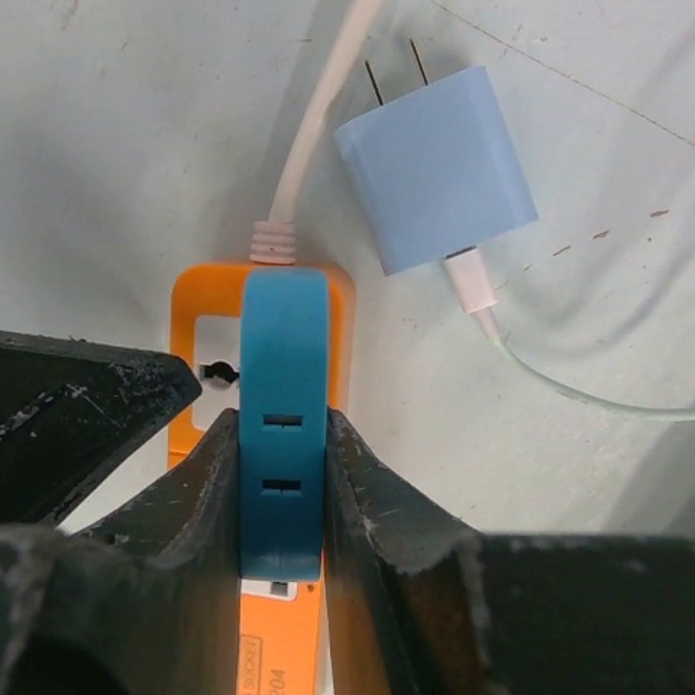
To separate the light blue plug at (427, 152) from the orange power strip by inserting the gripper between them, on which side of the orange power strip does it enter in the image, left or right?
(a) left (b) right
Answer: b
Someone told to hand over the right one of the orange power strip and the light blue plug, as seen in this photo, gives the orange power strip. Was that wrong?
(a) no (b) yes
Answer: b
If the image is revealed gradually from the bottom up, which of the light blue plug or the orange power strip appears last?
(a) the light blue plug (b) the orange power strip
Answer: a
